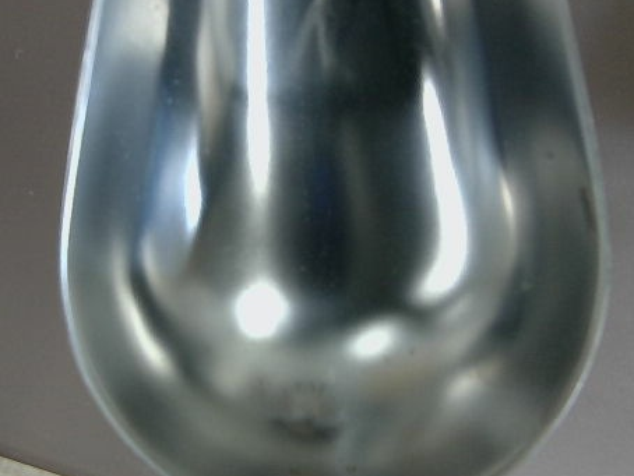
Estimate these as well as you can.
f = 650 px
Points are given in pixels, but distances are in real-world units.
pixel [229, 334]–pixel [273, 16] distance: 7 centimeters
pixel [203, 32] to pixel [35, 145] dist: 27 centimeters
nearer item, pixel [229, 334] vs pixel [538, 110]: Pixel [229, 334]
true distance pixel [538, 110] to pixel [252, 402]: 11 centimeters
